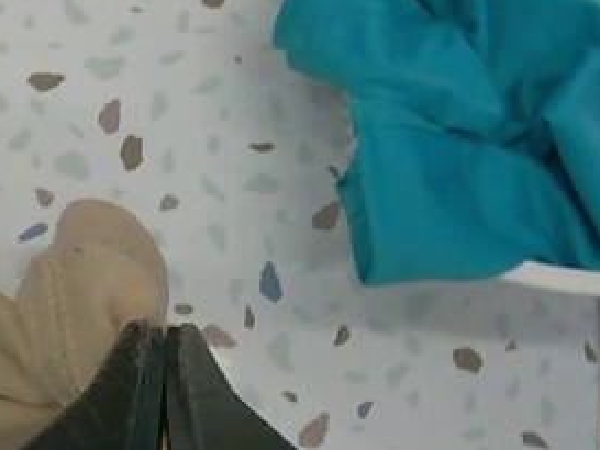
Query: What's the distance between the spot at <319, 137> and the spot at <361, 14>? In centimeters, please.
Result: ~10 cm
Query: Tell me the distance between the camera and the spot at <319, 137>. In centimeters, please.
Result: ~51 cm
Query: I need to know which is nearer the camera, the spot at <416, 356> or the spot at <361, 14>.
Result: The spot at <361, 14>
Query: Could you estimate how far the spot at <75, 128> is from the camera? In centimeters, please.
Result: ~45 cm
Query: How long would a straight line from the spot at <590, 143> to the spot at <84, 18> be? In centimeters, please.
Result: ~27 cm
